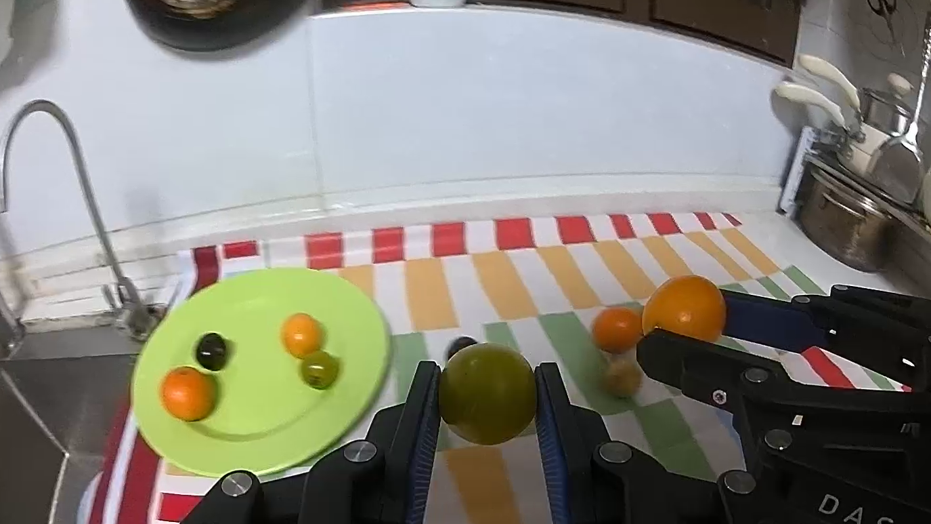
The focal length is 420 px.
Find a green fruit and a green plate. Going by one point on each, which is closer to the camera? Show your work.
Green fruit: pixel (488, 392), depth ≈ 10.6 cm
Green plate: pixel (356, 330), depth ≈ 31.7 cm
Comparison: 10.6 < 31.7
Closer to the camera: green fruit
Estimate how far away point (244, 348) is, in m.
0.300
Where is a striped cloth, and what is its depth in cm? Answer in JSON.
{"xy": [491, 493], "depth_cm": 22.4}
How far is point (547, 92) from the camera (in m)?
0.418
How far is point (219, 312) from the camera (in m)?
0.321
